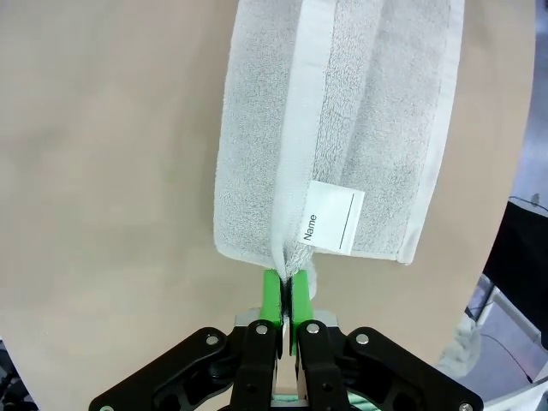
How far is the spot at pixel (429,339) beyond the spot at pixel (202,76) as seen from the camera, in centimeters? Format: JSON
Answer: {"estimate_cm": 11.5}
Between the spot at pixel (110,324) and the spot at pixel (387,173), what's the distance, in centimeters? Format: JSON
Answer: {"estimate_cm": 30.4}
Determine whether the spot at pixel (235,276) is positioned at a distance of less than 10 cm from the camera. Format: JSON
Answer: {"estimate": false}
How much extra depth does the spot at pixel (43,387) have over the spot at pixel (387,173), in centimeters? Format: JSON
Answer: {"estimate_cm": 6.7}
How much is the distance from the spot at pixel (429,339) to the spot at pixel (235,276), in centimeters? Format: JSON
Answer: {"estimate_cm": 25.0}
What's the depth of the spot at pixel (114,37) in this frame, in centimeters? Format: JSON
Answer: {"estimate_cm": 19.0}
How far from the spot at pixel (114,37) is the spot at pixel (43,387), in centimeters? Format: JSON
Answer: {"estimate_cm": 47.0}
